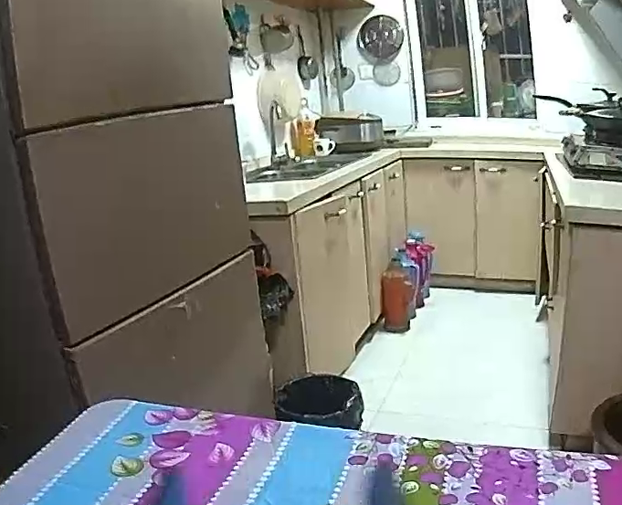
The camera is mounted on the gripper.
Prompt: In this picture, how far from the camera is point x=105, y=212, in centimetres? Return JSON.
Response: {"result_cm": 90.5}

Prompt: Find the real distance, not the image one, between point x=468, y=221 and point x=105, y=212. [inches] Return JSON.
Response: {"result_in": 94.0}

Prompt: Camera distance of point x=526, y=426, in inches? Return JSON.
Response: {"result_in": 70.8}

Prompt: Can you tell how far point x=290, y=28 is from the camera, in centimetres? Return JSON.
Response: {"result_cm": 297.1}

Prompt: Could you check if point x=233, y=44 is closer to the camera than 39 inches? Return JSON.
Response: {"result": false}

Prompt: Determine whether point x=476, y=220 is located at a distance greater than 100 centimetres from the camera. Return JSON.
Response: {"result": true}

